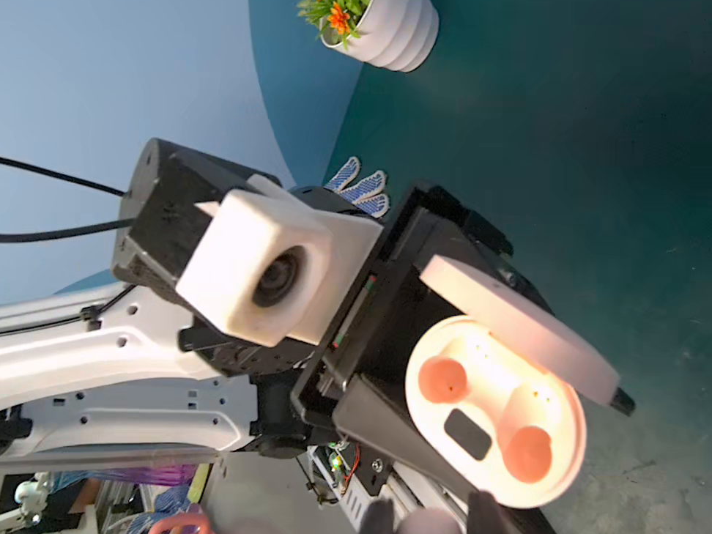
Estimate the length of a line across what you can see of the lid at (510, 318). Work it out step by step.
Physical size ≈ 5.5 cm
Edges: (429, 262), (615, 390)
Size in the image = √((615 − 429)² + (390 − 262)²) = 226 px
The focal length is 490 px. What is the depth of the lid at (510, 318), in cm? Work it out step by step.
Distance from the camera = focal length × physical size / size in the image = 490 × 5.5 / 226 = 11.9 cm
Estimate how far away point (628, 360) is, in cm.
38.0
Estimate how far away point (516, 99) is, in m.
0.525
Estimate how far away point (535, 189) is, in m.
0.482
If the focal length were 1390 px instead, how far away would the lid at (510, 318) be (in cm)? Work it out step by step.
Distance from the camera = focal length × physical size / size in the image = 1390 × 5.5 / 226 = 33.8 cm
